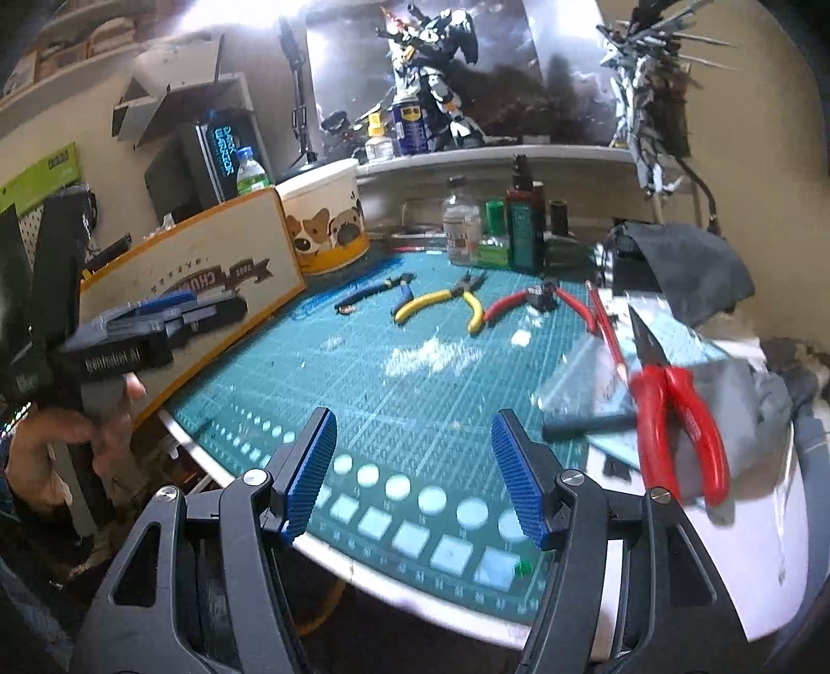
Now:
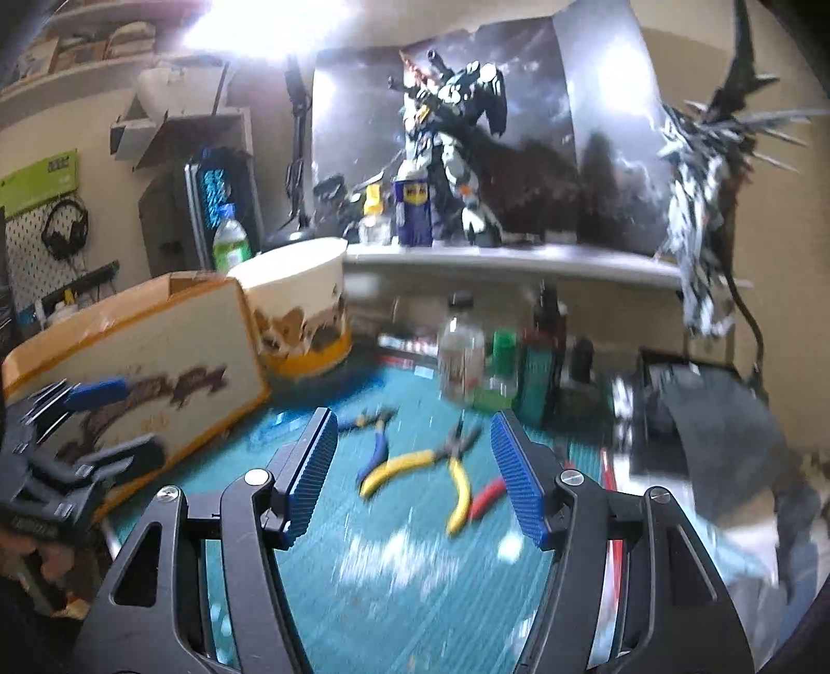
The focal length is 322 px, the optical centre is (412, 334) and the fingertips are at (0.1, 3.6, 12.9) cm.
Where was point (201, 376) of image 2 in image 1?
[249, 267]
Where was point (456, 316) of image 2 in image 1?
[454, 194]
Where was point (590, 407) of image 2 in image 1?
[574, 261]
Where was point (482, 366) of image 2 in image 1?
[480, 232]
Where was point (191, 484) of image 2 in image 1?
[245, 356]
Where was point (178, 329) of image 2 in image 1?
[226, 230]
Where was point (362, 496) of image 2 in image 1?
[397, 321]
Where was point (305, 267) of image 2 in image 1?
[327, 175]
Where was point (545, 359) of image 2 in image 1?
[526, 210]
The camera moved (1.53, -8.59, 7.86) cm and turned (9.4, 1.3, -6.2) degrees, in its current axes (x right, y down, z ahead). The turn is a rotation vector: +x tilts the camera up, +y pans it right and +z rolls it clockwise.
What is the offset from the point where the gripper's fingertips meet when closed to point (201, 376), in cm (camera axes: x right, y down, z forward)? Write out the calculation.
Same point in image 1: (249, 267)
Lens distortion: too large to triangulate
Depth by eye ~ 26.9 cm
Right of the camera ~ -21.1 cm
Down from the camera ~ 4.2 cm
From the fingertips = (right, down, depth) - fingertips = (-21.1, 4.2, 26.9) - (0.1, 3.6, 12.9) = (-21.2, 0.6, 14.0) cm
Between the fingers? no
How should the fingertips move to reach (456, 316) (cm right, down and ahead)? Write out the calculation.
Same point in image 1: (454, 194)
Lens distortion: too large to triangulate
Depth by eye ~ 30.9 cm
Right of the camera = (x - centre x) * depth / focal length = (456 - 412) * 30.9 / 322 = 4.2 cm
Down from the camera = (y - centre y) * depth / focal length = (316 - 334) * 30.9 / 322 = -1.7 cm
From the fingertips = (right, down, depth) - fingertips = (4.2, -1.7, 30.9) - (0.1, 3.6, 12.9) = (4.1, -5.3, 18.0) cm
Between the fingers? no
